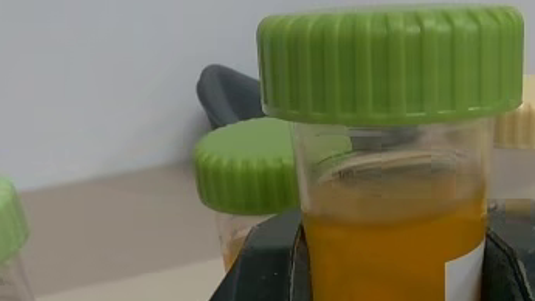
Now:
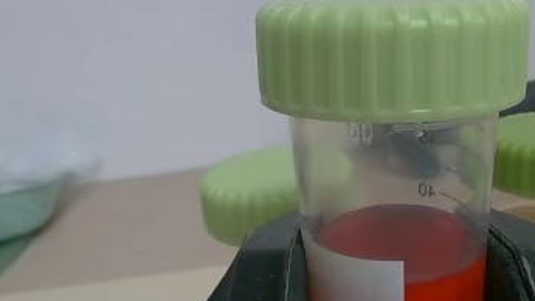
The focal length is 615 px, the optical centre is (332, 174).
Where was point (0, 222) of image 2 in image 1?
out of view
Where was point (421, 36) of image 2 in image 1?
moved
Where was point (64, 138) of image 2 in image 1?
out of view
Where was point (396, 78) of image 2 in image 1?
moved
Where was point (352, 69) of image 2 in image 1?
moved
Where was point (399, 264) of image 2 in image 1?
moved
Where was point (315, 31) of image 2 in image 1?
moved
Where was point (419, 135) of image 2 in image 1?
moved
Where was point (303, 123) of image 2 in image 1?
moved
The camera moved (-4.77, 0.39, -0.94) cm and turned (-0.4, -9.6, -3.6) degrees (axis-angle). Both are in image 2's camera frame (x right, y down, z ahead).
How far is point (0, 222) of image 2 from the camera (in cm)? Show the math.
Same point in image 1: out of view, so can't triangulate
Depth ≈ 46.5 cm
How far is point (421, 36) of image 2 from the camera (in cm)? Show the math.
Same point in image 1: it moved, so can't triangulate
Depth ≈ 6.5 cm
